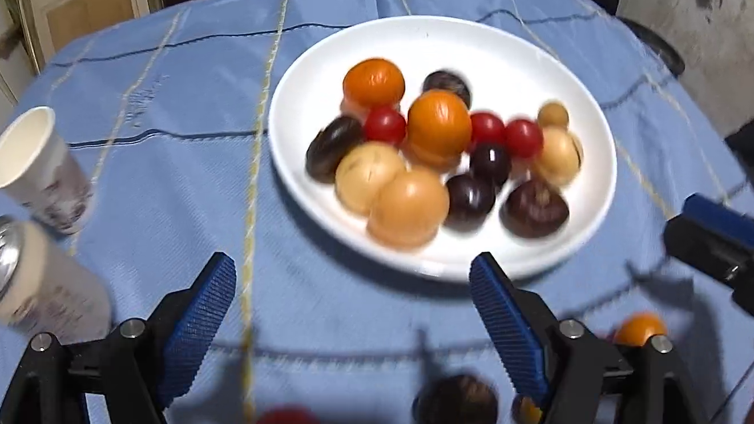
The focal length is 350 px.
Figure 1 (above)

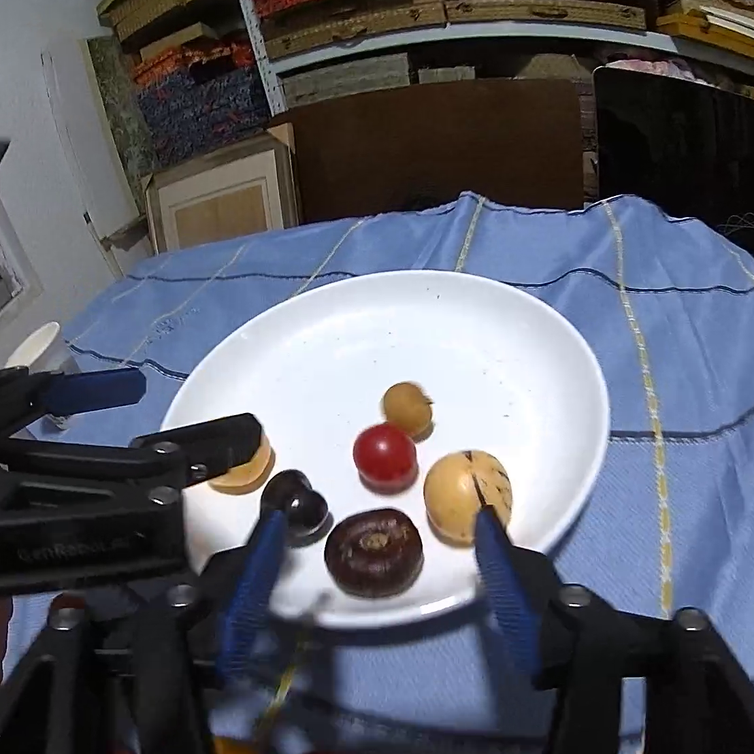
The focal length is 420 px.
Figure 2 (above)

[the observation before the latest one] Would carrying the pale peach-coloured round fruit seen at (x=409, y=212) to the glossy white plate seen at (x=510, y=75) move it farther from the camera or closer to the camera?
farther
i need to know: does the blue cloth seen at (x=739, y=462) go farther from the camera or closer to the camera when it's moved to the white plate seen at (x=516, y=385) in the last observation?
farther
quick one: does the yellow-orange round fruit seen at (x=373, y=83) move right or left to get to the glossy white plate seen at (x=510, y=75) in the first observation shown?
right
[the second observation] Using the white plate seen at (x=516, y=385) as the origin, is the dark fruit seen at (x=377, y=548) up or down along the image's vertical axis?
down
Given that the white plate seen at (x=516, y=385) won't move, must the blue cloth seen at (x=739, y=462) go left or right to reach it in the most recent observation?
left
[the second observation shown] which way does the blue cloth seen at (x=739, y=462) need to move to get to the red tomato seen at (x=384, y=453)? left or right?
left
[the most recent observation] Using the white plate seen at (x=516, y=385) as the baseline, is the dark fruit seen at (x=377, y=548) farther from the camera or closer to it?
closer
